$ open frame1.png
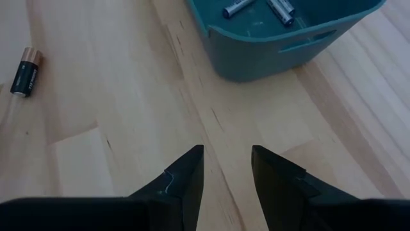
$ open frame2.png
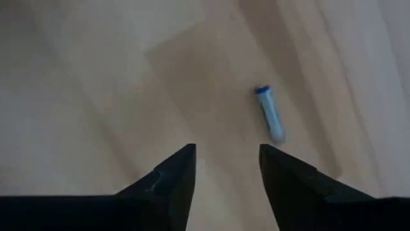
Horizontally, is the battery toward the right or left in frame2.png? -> right
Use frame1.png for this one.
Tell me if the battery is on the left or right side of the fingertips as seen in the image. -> left
